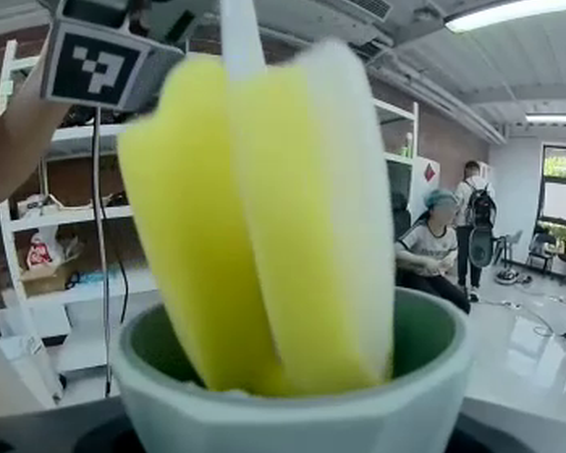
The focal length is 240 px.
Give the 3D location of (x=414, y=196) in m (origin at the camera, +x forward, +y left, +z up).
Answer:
(2.261, -1.306, 0.334)

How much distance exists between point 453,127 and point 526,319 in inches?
127.04

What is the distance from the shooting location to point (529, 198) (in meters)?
3.548

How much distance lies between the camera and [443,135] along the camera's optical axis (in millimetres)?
3420

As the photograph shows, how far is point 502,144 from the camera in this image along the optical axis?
3.962 m

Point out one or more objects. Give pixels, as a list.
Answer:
- yellow sponge brush (261, 235)
- green cup (293, 429)

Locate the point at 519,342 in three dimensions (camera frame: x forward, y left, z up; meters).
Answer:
(1.390, -2.053, -0.920)

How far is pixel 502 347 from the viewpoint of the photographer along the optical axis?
137.7 centimetres

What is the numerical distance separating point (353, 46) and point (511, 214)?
4549 mm

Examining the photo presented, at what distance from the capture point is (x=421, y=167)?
228.0cm

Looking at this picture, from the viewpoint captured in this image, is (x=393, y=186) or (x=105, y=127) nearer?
(x=105, y=127)

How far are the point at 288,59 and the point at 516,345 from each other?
3.264m

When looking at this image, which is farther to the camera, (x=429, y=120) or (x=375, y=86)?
(x=429, y=120)

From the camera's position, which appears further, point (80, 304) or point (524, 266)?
point (524, 266)

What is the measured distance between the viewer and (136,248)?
1775mm

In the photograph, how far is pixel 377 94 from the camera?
267.8 cm

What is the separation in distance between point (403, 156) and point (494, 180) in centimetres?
389.5

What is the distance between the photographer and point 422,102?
309.0 cm
